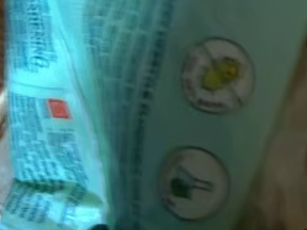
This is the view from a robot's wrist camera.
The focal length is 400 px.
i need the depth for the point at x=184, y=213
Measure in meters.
0.085
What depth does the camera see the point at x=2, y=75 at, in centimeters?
15.4
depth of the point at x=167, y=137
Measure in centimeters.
8.4
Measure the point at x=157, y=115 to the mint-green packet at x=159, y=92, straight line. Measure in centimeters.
0.5
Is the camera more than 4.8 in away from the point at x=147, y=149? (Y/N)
N
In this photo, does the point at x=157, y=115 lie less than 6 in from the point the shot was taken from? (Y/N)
Y
